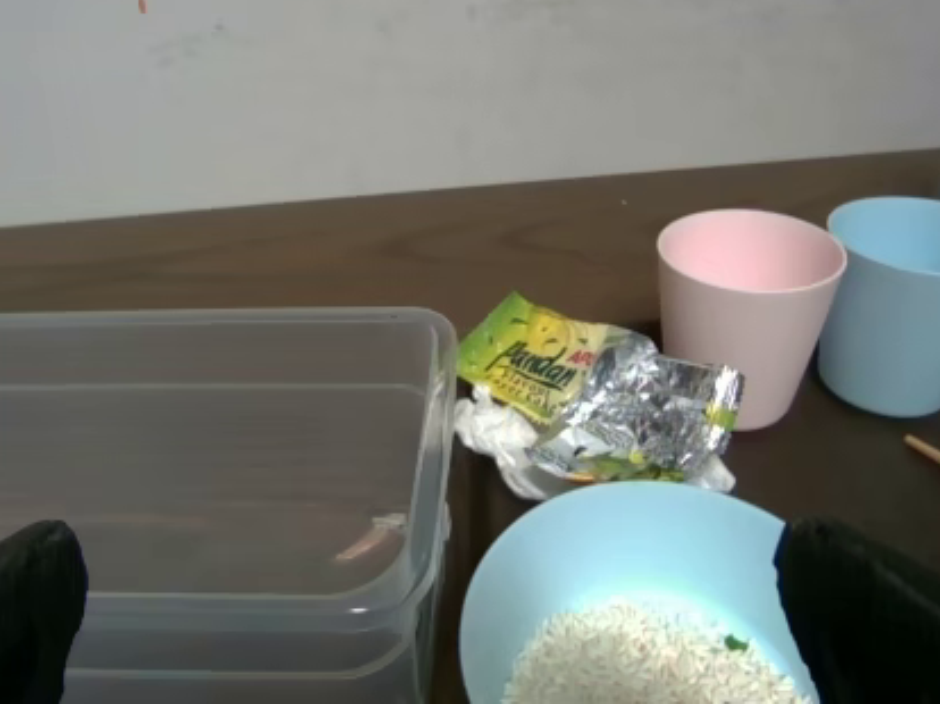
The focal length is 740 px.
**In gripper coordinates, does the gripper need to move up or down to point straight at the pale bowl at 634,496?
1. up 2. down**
2

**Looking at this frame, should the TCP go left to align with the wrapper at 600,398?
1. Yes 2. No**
2

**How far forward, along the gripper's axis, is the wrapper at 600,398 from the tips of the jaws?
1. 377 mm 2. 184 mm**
2

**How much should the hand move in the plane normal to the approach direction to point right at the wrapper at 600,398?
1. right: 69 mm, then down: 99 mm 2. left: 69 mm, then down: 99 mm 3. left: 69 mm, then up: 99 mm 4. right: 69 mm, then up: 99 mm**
1

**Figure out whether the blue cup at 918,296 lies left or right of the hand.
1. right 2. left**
1

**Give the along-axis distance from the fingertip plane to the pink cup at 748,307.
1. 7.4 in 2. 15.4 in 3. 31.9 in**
1

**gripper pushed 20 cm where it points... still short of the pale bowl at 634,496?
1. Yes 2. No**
2

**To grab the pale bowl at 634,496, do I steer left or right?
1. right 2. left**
1

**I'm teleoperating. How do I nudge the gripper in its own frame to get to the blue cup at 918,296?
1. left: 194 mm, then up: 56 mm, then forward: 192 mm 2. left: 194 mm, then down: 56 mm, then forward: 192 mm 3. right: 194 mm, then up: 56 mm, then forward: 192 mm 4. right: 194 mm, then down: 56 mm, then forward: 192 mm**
4

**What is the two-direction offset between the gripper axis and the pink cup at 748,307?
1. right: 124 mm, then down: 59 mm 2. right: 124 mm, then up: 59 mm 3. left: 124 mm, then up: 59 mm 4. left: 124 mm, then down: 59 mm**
1

